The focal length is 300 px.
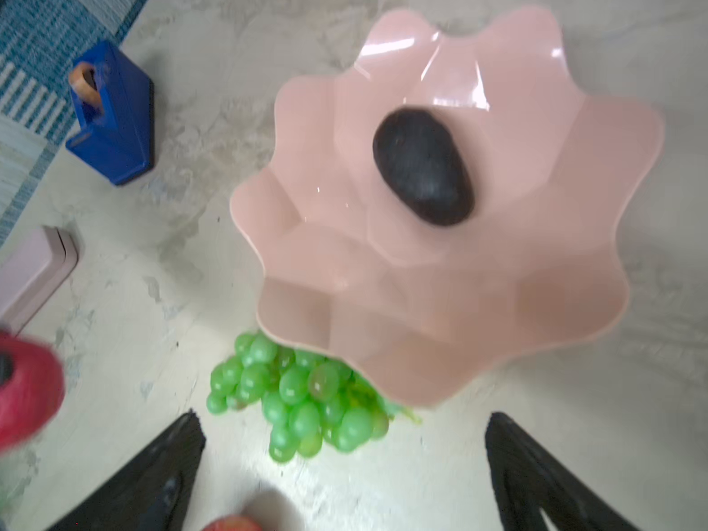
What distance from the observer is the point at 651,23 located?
24.0 cm

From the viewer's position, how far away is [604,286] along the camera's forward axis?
0.152 metres

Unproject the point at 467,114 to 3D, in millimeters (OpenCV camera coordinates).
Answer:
(88, -111, 238)

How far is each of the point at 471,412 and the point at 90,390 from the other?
14.42 inches

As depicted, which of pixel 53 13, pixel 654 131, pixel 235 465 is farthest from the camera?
pixel 53 13

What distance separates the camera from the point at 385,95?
0.831 ft

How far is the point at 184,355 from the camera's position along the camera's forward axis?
284 mm

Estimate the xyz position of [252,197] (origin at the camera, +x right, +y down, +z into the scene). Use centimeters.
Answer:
(-8.1, -5.0, 23.7)

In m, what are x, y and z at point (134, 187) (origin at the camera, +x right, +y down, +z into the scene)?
(-0.277, -0.092, 0.371)

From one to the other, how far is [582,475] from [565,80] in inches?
8.76

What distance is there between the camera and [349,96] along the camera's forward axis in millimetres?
255

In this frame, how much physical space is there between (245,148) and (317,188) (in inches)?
5.13

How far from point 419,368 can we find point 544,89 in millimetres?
187

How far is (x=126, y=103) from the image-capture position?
36.0cm

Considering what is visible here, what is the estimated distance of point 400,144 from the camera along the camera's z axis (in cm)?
21.0

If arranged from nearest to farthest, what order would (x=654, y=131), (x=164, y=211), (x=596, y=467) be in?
1. (x=654, y=131)
2. (x=596, y=467)
3. (x=164, y=211)

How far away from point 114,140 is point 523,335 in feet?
1.417

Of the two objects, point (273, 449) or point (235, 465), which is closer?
point (273, 449)

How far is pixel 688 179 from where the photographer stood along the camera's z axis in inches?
8.07

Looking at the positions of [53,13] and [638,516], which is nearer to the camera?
[638,516]

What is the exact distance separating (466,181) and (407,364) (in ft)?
0.402

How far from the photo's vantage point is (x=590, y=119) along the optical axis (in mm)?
182

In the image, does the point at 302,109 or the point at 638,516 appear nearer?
the point at 638,516
